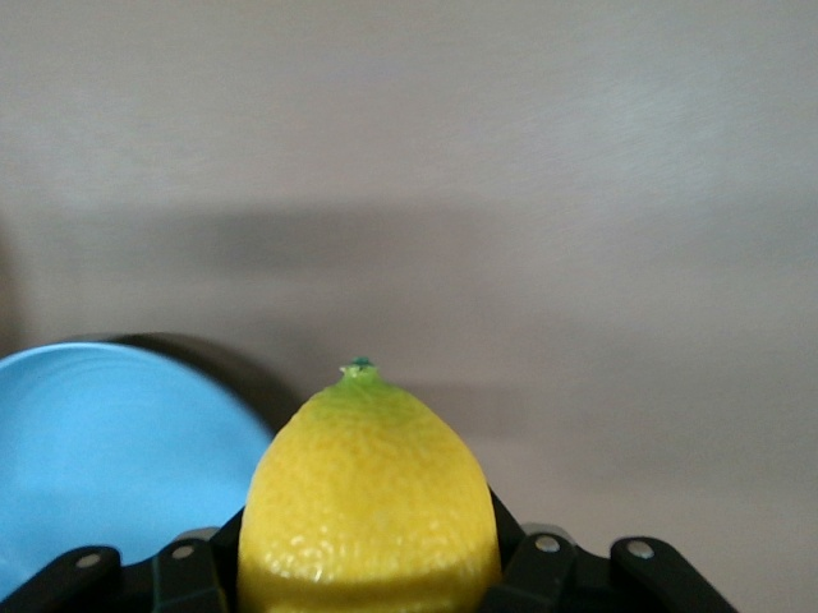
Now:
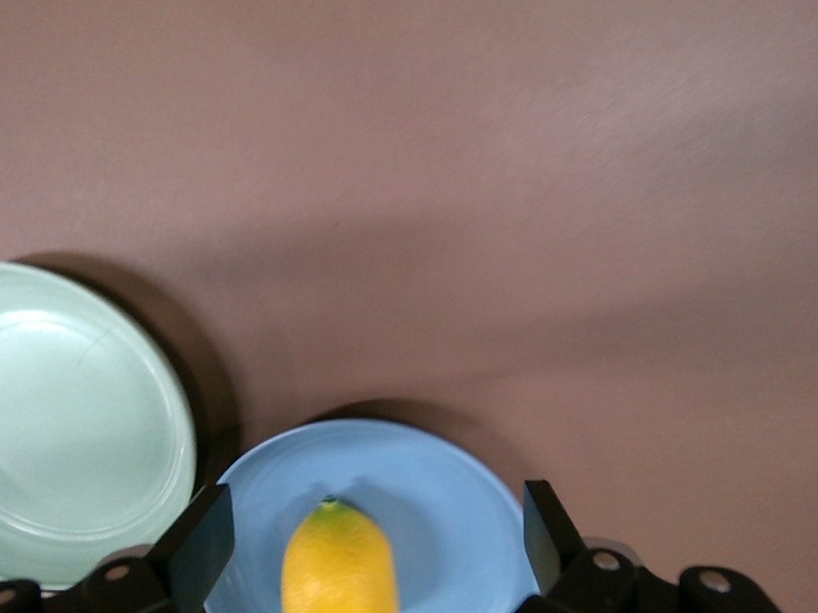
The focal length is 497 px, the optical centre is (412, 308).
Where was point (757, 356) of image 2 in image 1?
[582, 349]
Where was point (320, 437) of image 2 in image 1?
[90, 356]
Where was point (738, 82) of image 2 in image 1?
[594, 27]
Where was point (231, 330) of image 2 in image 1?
[13, 220]
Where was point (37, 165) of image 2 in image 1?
out of view
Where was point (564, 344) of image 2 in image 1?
[374, 298]
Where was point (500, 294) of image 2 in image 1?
[309, 229]
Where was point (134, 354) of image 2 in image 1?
out of view
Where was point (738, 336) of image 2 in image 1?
[564, 322]
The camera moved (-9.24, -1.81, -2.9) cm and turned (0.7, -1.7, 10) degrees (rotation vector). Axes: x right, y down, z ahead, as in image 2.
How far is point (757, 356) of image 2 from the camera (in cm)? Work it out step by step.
In image 1: (582, 349)
Lens distortion: small
With the camera's turn undone = (582, 349) rotated by (-0.7, 1.7, -10) degrees = (604, 324)
Parallax in x = 604 - 757 = -153 px
Pixels from centre = 604 - 412 = 192 px
Depth = (focal length · move right - pixels from centre · move ahead) / parallax = (497 · (-9.24) - 192 · (-2.9)) / (-153) = (-4592.28 - (-556.8)) / (-153) = -4035.48 / (-153) = 26.4 cm
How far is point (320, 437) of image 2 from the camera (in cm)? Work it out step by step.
In image 1: (90, 356)
Lens distortion: small
With the camera's turn undone = (90, 356) rotated by (-0.7, 1.7, -10) degrees = (123, 414)
Parallax in x = 123 - 320 = -197 px
Pixels from centre = 123 - 412 = -289 px
Depth = (focal length · move right - pixels from centre · move ahead) / parallax = (497 · (-9.24) - (-289) · (-2.9)) / (-197) = (-4592.28 - 838.1) / (-197) = -5430.38 / (-197) = 27.6 cm
